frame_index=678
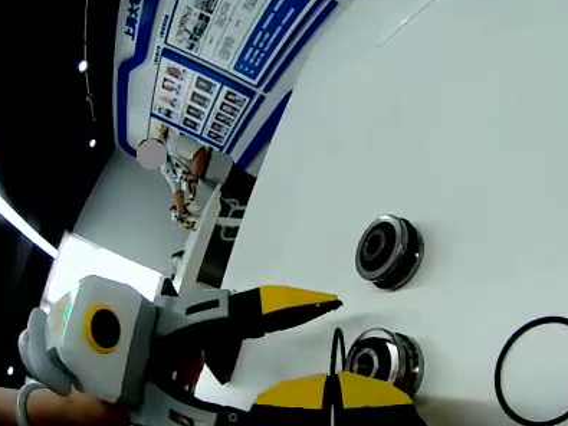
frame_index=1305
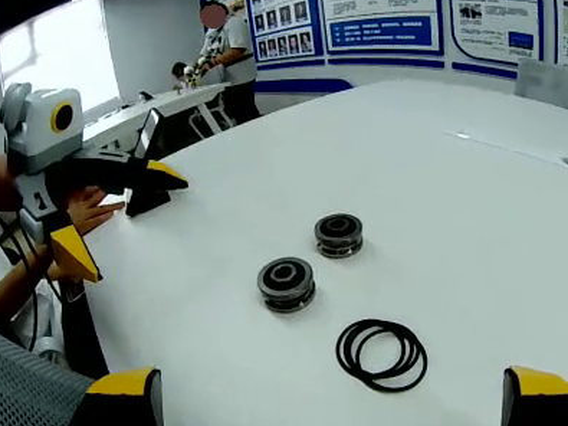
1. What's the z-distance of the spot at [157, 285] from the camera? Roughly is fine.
27 cm
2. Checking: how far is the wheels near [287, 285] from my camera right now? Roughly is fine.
21 cm
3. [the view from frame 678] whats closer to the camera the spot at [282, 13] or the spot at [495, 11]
the spot at [495, 11]
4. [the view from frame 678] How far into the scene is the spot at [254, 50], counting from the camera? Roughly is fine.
232 cm
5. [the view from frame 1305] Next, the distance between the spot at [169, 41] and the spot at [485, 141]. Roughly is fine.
443 cm
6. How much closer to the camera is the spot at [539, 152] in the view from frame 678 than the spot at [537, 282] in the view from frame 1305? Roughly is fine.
7 cm
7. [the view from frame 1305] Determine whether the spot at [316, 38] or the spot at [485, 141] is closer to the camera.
the spot at [485, 141]
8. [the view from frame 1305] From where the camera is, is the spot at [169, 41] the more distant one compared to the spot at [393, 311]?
yes
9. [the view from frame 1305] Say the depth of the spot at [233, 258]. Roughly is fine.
28 cm
